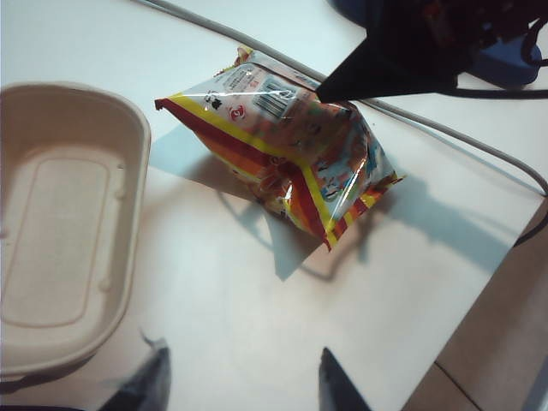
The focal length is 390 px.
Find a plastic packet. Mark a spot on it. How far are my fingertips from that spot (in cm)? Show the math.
Where the fingertips would meet: at (243, 362), depth ≈ 9.5 cm
Plastic packet: at (309, 157), depth ≈ 28.4 cm
Forward = object depth - fingertip depth = 28.4 - 9.5 = 18.9 cm
Right of the fingertips ≈ 3.0 cm
Down from the fingertips ≈ -7.4 cm
Straight-line distance = √(forward² + right² + down²) = √(18.9² + 3.0² + (-7.4)²) = 20.5 cm
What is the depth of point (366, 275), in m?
0.324
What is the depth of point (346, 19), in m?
0.470
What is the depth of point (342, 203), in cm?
26.2
